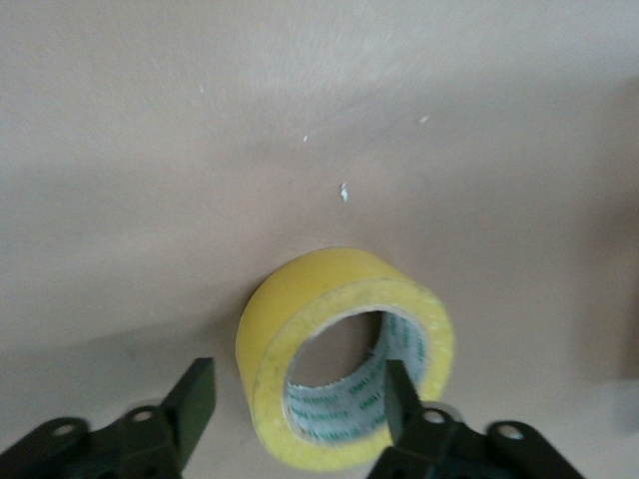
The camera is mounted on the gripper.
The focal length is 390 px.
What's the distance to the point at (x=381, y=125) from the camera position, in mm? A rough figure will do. The point at (x=381, y=125) appears at a camera distance of 201 mm.
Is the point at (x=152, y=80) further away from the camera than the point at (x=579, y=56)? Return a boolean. false
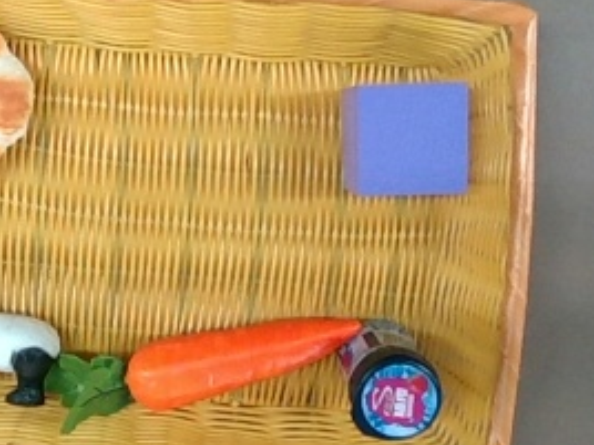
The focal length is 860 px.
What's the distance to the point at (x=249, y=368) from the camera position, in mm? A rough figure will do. The point at (x=249, y=368) appears at a camera distance of 511 mm.
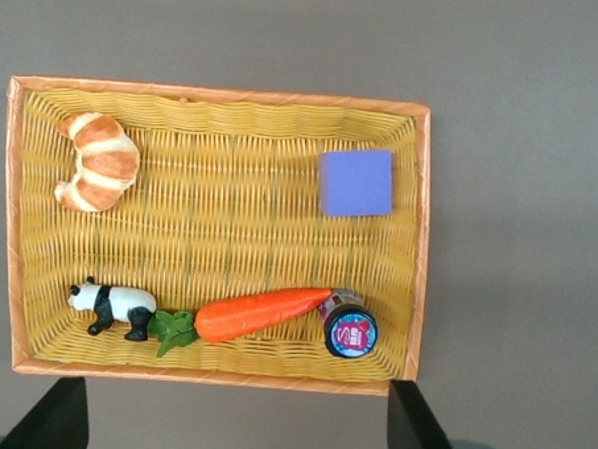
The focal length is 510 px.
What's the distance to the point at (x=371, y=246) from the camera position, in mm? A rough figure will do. The point at (x=371, y=246) appears at a camera distance of 544 mm.
